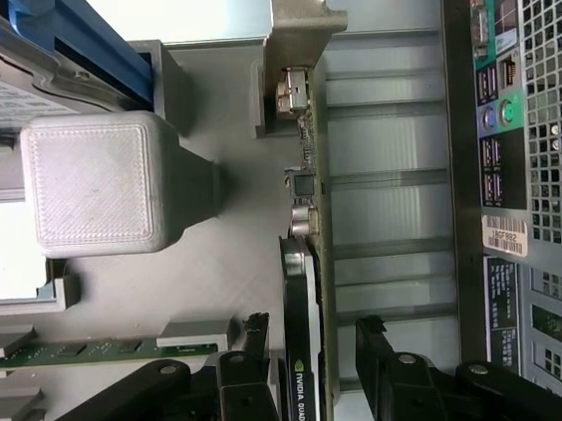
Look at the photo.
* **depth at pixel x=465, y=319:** 8.4 inches
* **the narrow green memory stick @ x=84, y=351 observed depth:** 8.1 inches
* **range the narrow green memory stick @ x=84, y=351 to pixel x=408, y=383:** 7.1 inches
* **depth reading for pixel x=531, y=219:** 6.6 inches
